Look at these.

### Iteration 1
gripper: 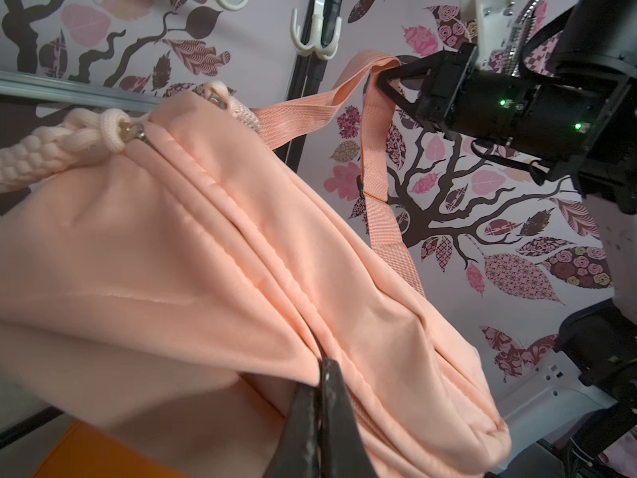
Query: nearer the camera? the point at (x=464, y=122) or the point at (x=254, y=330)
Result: The point at (x=254, y=330)
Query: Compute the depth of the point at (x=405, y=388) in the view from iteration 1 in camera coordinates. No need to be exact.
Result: 0.11 m
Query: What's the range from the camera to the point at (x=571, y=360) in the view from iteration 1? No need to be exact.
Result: 0.36 m

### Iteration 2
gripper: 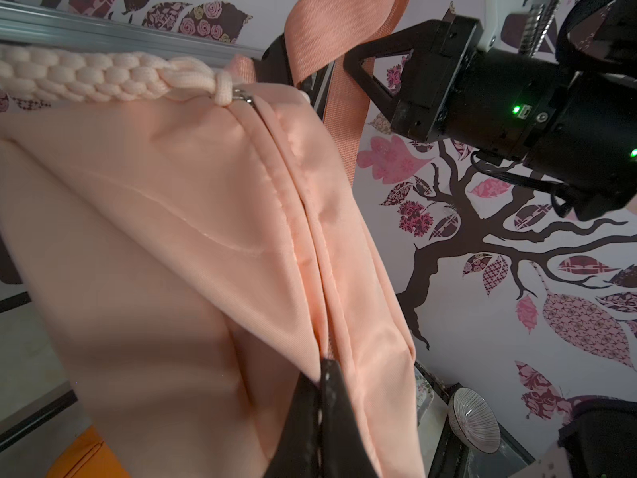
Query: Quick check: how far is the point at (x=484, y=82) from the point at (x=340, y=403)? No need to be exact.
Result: 0.19 m
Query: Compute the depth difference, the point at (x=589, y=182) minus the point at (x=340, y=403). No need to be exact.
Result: 0.09 m

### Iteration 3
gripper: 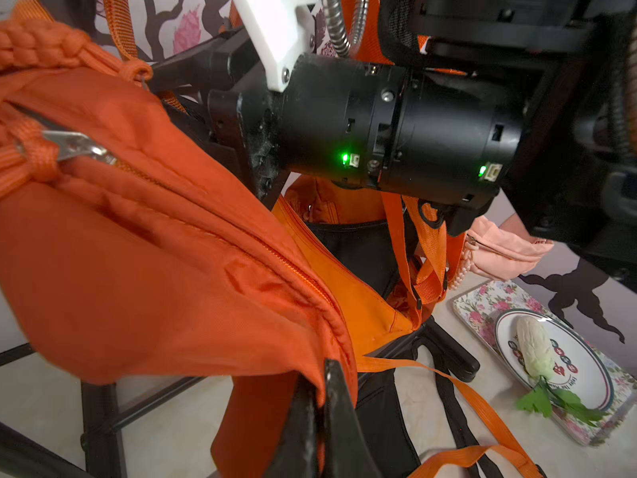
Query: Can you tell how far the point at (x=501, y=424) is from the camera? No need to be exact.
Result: 0.46 m
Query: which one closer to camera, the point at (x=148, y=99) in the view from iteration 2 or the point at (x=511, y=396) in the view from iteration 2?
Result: The point at (x=148, y=99) in the view from iteration 2
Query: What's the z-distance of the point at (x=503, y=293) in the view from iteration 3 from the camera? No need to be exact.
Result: 0.69 m

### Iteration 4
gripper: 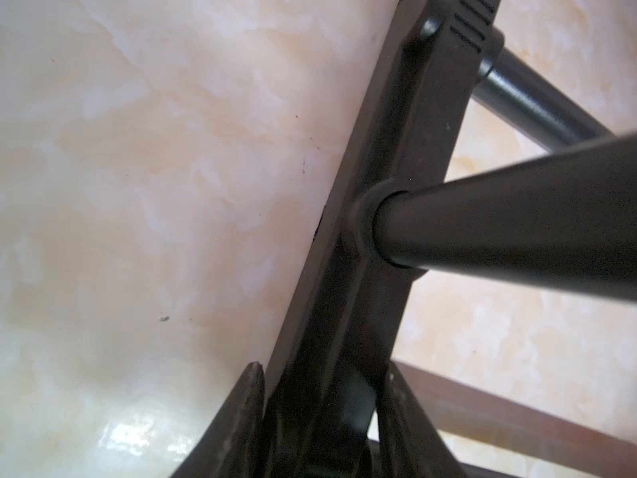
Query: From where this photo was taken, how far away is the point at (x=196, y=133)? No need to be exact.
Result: 0.10 m
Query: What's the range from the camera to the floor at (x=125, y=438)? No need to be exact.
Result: 0.10 m
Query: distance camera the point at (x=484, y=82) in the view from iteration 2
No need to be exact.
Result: 0.17 m
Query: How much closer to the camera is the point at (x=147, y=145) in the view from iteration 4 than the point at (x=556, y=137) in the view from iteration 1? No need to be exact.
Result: 0.13 m
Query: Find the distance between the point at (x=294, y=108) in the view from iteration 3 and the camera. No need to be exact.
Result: 0.12 m
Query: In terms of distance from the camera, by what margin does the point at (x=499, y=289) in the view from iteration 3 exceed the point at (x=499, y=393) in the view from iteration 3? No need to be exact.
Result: 0.20 m
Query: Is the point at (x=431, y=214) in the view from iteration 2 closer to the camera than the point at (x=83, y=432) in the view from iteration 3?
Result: No
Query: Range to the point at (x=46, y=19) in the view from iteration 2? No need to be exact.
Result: 0.29 m
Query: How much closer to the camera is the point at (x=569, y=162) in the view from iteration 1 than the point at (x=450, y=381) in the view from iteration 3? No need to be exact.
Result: 0.28 m
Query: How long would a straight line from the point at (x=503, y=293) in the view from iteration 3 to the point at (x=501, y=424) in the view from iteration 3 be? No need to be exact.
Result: 0.33 m
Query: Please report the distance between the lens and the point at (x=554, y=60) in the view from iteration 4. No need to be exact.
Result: 0.16 m
